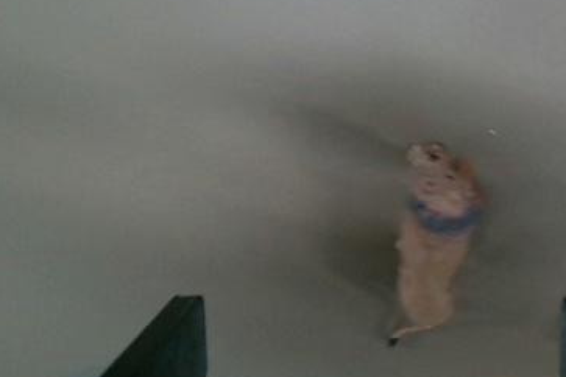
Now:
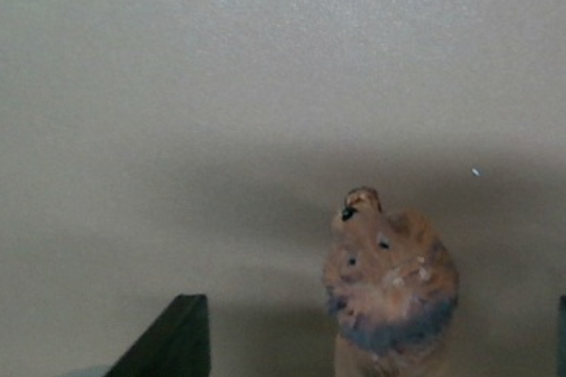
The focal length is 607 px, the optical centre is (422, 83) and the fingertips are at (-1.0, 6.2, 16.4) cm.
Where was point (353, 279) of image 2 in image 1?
[431, 192]
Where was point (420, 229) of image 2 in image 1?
[465, 169]
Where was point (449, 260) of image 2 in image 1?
[481, 188]
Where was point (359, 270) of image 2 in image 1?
[436, 188]
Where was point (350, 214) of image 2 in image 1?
[431, 157]
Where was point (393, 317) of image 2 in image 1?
[454, 215]
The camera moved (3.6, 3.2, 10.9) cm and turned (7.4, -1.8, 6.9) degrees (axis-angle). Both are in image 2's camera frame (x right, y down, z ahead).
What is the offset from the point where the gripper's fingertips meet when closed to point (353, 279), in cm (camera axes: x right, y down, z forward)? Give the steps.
In image 1: (431, 192)
Lens distortion: small
Without the rotation = (431, 192) rotated by (-7.4, 1.8, -6.9) degrees = (469, 272)
Parallax in x = 469 - 353 = 116 px
Pixels from centre = 469 - 422 = 47 px
Depth = (focal length * move right - pixels from centre * move ahead) / parallax = (607 * 3.6 - 47 * 10.9) / 116 = (2185.2 - 512.3) / 116 = 1672.9 / 116 = 14.4 cm
Right of the camera = (x - centre x) * depth / focal length = (353 - 422) * 14.4 / 607 = -1.6 cm
Down from the camera = (y - centre y) * depth / focal length = (279 - 83) * 14.4 / 607 = 4.6 cm
From the fingertips = (right, down, depth) - fingertips = (-1.6, 4.6, 14.4) - (-1.0, 6.2, 16.4) = (-0.6, -1.6, -2.0) cm
Between the fingers? maybe
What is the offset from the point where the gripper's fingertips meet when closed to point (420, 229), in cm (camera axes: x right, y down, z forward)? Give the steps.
In image 1: (465, 169)
Lens distortion: small
Without the rotation = (465, 169) rotated by (-7.4, 1.8, -6.9) degrees = (501, 244)
Parallax in x = 501 - 420 = 81 px
Pixels from centre = 501 - 422 = 79 px
Depth = (focal length * move right - pixels from centre * move ahead) / parallax = (607 * 3.6 - 79 * 10.9) / 81 = (2185.2 - 861.1) / 81 = 1324.1 / 81 = 16.3 cm
Right of the camera = (x - centre x) * depth / focal length = (420 - 422) * 16.3 / 607 = -0.1 cm
Down from the camera = (y - centre y) * depth / focal length = (229 - 83) * 16.3 / 607 = 3.9 cm
From the fingertips = (right, down, depth) - fingertips = (-0.1, 3.9, 16.3) - (-1.0, 6.2, 16.4) = (0.9, -2.3, -0.1) cm
Between the fingers? no
